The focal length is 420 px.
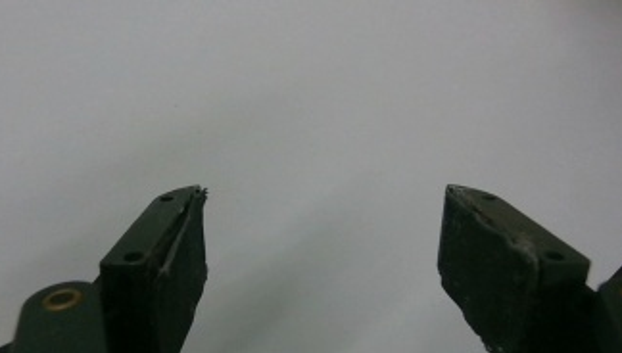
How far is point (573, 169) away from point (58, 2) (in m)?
0.252

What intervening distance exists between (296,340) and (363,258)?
3.8 centimetres

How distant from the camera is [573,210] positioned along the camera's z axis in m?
0.179

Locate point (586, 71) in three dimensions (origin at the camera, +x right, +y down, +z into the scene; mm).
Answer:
(147, -56, 230)

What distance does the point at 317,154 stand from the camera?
0.172 m

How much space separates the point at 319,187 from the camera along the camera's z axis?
164 millimetres

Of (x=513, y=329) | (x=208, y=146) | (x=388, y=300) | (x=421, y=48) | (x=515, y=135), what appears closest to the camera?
(x=513, y=329)

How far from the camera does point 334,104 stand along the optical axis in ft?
0.618

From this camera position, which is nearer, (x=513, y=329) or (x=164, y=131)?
(x=513, y=329)

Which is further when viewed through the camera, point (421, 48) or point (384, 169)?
point (421, 48)

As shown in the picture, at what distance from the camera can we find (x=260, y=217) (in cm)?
15.3

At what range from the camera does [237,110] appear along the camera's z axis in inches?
6.98

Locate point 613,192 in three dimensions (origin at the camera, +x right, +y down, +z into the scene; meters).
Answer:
(0.132, 0.007, 0.188)

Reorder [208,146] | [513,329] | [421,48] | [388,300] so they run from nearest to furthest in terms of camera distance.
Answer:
1. [513,329]
2. [388,300]
3. [208,146]
4. [421,48]

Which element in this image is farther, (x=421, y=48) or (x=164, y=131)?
(x=421, y=48)

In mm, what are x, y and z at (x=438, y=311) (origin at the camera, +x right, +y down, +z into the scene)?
(44, 47, 146)

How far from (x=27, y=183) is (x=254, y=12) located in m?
0.132

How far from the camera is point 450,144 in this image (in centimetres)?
18.7

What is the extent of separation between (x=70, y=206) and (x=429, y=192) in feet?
0.448

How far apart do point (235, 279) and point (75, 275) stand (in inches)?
2.04

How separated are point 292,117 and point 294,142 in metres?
0.013

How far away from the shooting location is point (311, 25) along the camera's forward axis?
0.214m

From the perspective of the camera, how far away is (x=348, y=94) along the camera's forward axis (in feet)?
0.633
